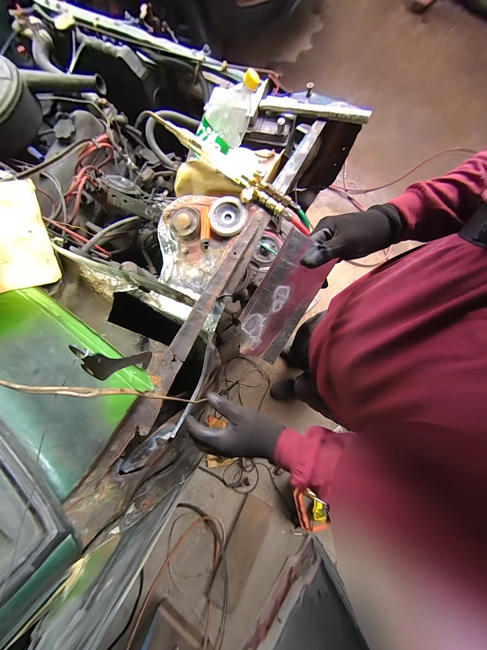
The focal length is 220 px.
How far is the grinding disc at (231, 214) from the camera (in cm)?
46.8
